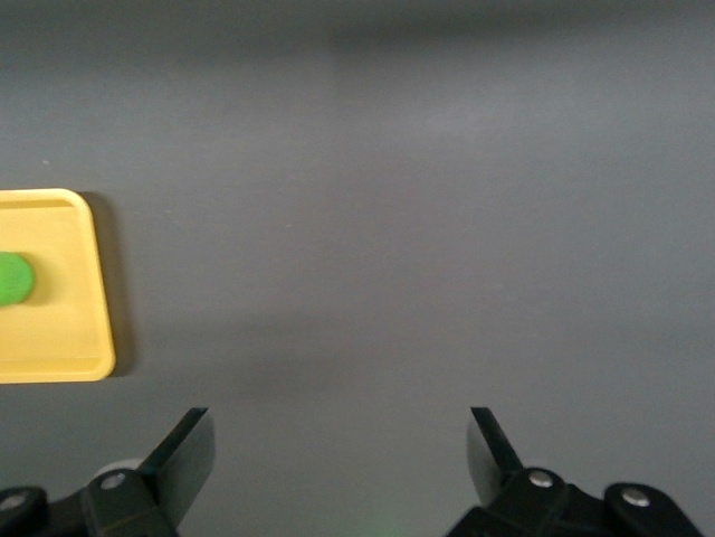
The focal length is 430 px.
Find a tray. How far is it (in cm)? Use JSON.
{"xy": [67, 357], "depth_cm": 61.2}
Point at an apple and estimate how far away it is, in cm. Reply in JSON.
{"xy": [15, 280], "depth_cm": 56.3}
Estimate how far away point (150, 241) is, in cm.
57.7
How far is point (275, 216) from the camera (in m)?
0.566
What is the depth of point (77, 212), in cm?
55.2
